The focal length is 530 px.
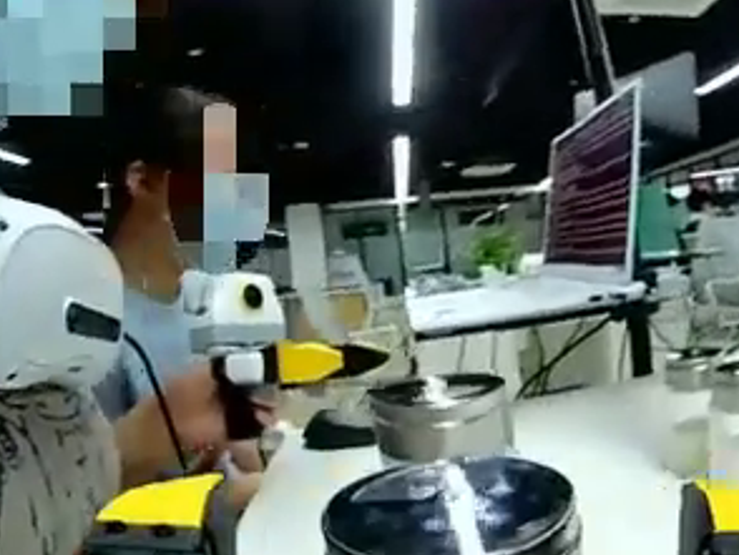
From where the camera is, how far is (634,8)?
2872 millimetres

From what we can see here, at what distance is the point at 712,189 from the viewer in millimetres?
4222

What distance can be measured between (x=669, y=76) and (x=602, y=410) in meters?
1.671

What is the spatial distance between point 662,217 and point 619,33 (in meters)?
2.511

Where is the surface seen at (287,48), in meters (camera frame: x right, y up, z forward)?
(-0.690, 1.764, 3.835)

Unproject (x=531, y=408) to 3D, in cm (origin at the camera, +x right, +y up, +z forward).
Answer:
(17.8, -14.9, 56.0)

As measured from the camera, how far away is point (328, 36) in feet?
11.952

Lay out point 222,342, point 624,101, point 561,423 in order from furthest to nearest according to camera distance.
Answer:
point 624,101
point 561,423
point 222,342

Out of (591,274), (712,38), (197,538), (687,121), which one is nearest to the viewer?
(197,538)

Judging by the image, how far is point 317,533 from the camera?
332 mm

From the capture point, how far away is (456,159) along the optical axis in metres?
5.236

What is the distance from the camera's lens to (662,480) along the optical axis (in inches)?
12.34

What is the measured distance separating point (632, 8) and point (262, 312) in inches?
139.83

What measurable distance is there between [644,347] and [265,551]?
0.615 m

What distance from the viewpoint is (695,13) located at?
2.805 metres

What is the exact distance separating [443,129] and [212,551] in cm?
541.1

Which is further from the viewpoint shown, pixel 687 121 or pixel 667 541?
pixel 687 121

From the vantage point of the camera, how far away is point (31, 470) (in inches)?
8.24

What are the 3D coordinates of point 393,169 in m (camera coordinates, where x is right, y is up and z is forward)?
(0.234, 1.111, 5.360)

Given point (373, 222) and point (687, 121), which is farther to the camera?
point (373, 222)

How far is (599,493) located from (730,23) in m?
4.275

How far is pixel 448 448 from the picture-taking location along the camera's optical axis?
18.4 centimetres

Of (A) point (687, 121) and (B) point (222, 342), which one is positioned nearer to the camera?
(B) point (222, 342)
